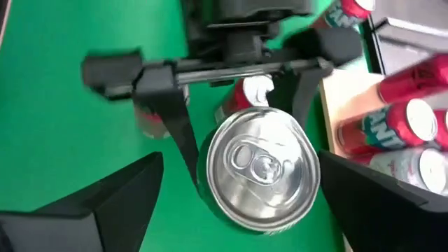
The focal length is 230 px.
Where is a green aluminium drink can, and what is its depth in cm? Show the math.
Pixel: (259, 171)
Opposite edges: (222, 123), (295, 222)
Span in the image = sqrt((295 - 222)^2 + (222 - 123)^2) = 123 px
Real span: about 5.6 cm
Distance = focal length * real span / span in the image = 230 * 5.6 / 123 = 10.5 cm
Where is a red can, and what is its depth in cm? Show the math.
Pixel: (399, 127)
Opposite edges: (381, 108), (392, 149)
Span in the image = sqrt((392 - 381)^2 + (149 - 108)^2) = 42 px
Real span: about 6.0 cm
Distance = focal length * real span / span in the image = 230 * 6.0 / 42 = 32.9 cm
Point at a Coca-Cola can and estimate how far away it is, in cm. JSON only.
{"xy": [246, 96], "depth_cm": 28.4}
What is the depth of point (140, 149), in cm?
34.1
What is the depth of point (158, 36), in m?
0.40
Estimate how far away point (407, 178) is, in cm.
28.4
